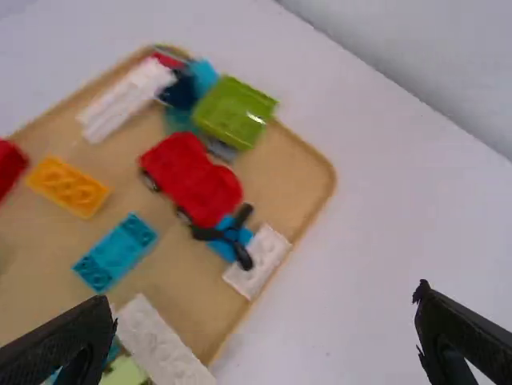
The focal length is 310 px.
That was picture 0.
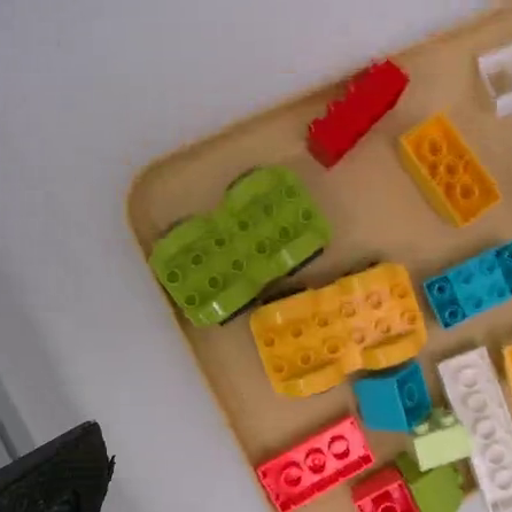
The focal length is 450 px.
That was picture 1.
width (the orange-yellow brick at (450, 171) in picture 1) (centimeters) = 3.7
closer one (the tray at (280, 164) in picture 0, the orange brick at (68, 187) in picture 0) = orange brick
